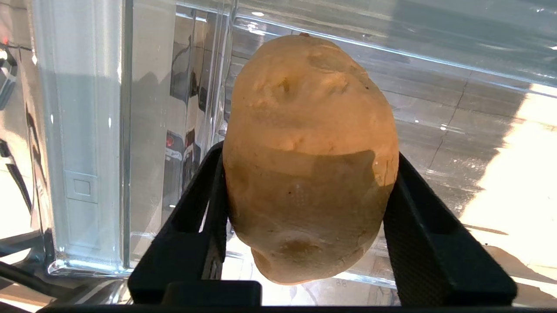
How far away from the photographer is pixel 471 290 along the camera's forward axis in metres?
0.062

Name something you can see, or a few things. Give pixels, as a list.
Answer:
- potato [309, 152]
